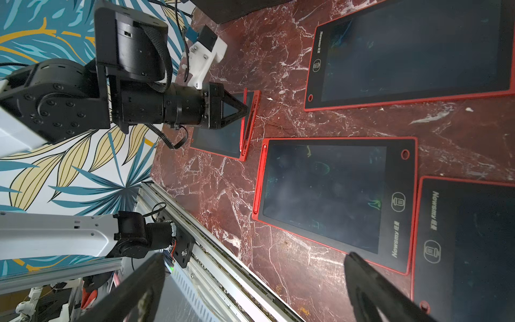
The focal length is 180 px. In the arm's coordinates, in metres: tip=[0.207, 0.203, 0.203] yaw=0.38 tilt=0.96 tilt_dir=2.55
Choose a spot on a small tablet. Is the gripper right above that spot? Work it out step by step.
Small tablet: pixel (335, 187)
Where the gripper would land: (343, 234)
Offset right in the picture ≈ -0.003 m
Offset up in the picture ≈ 0.058 m
Picture right, in the arm's axes = (cos(yaw), sin(yaw)) = (cos(0.38), sin(0.38)) = (0.929, 0.371)
Picture up, in the arm's axes = (-sin(yaw), cos(yaw)) = (-0.371, 0.929)
Move = offset right × picture right + offset up × picture up = -0.003 × (0.929, 0.371) + 0.058 × (-0.371, 0.929) = (-0.024, 0.053) m
Target = tip + move = (0.207, 0.203) + (-0.024, 0.053) = (0.183, 0.256) m
Distance to move = √((-0.024)² + 0.053²) = 0.058 m
Lined up (within 0.02 m)? 0.058 ≥ 0.02, so no
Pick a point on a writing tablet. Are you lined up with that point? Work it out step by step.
Writing tablet: pixel (405, 50)
Where the gripper would land: (343, 234)
Offset right in the picture ≈ 0.100 m
Offset up in the picture ≈ 0.209 m
Picture right, in the arm's axes = (cos(yaw), sin(yaw)) = (cos(0.38), sin(0.38)) = (0.929, 0.371)
Picture up, in the arm's axes = (-sin(yaw), cos(yaw)) = (-0.371, 0.929)
Move = offset right × picture right + offset up × picture up = 0.100 × (0.929, 0.371) + 0.209 × (-0.371, 0.929) = (0.015, 0.231) m
Target = tip + move = (0.207, 0.203) + (0.015, 0.231) = (0.222, 0.434) m
Distance to move = √(0.015² + 0.231²) = 0.231 m
Lined up (within 0.02 m)? 0.231 ≥ 0.02, so no
